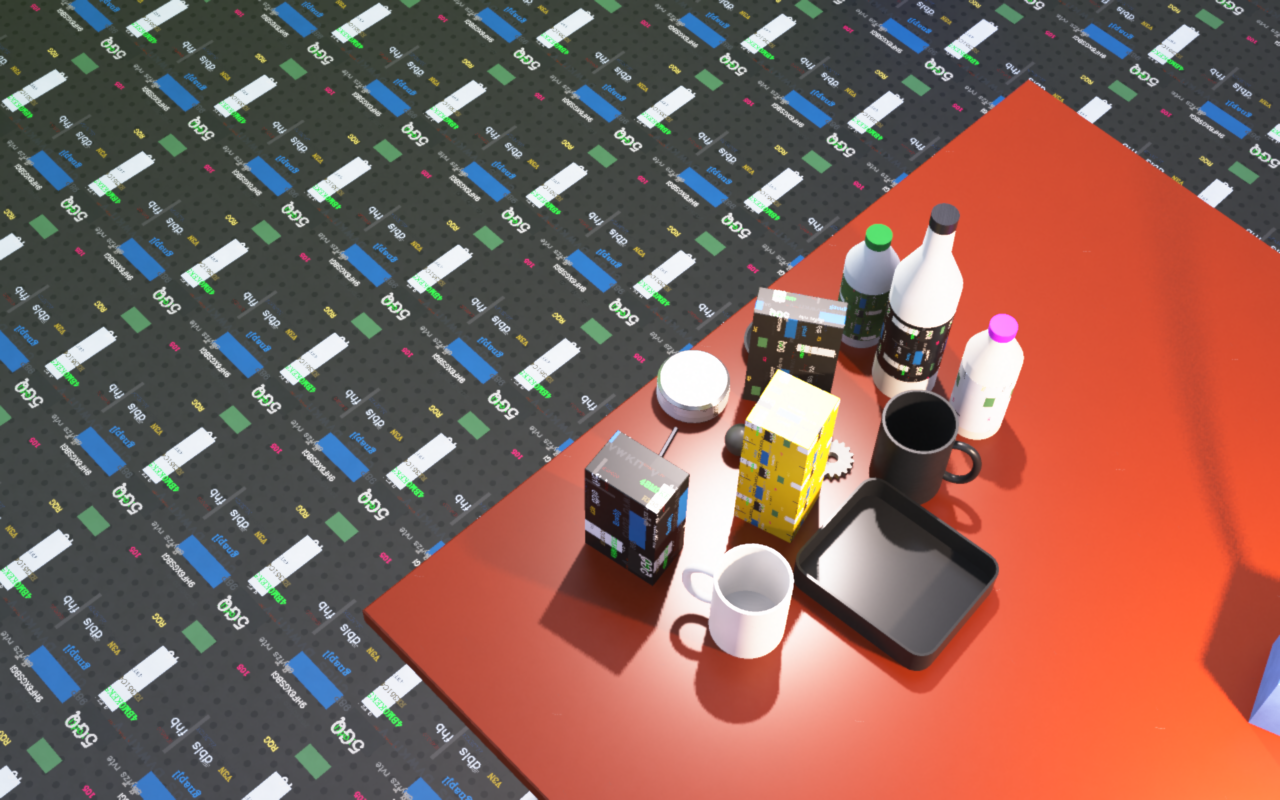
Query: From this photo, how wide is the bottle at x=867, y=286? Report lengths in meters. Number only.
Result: 0.06
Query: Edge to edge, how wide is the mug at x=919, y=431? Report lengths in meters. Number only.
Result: 0.12
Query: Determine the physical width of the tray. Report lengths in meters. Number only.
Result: 0.19
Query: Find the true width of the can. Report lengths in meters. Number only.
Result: 0.08
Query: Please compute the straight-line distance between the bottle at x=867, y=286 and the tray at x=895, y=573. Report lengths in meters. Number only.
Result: 0.33
